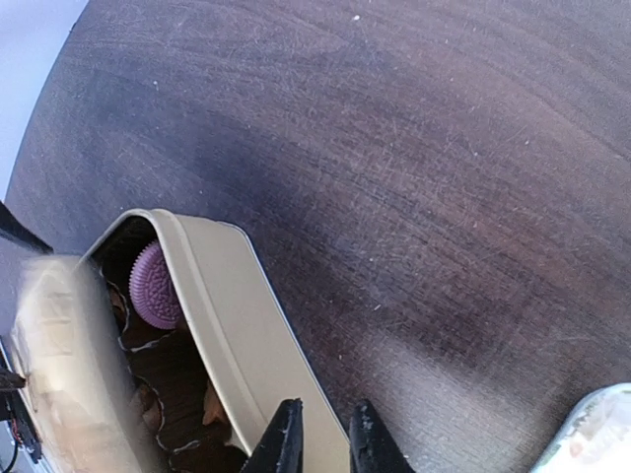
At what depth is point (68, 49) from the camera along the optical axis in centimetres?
28.3

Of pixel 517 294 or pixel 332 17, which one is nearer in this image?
pixel 517 294

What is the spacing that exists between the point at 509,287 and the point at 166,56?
0.817ft

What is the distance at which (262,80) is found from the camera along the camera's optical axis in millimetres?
163

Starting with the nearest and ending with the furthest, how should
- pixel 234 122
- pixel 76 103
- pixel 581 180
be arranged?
pixel 581 180
pixel 234 122
pixel 76 103

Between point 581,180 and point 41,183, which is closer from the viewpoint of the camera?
point 581,180

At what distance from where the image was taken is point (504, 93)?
119 mm

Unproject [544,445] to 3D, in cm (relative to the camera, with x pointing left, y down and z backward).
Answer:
(-9.5, 9.0, -10.0)

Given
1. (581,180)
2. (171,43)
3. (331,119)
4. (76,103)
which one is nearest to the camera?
(581,180)

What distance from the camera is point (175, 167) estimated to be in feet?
0.59

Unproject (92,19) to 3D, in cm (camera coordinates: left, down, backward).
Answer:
(26.6, -25.1, -26.9)

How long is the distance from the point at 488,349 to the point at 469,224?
0.05m

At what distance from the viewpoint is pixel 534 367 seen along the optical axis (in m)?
0.11

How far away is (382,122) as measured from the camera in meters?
0.14

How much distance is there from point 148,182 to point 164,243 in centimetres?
11.0

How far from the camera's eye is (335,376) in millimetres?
136

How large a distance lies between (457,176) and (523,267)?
44 mm

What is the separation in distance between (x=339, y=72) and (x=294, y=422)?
14.5 cm

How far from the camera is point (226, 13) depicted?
0.18 metres

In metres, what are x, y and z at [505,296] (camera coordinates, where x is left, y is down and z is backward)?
(-0.071, 0.024, -0.114)

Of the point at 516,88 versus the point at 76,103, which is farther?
the point at 76,103

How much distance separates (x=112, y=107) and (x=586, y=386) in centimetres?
34.0

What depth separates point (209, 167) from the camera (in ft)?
0.56
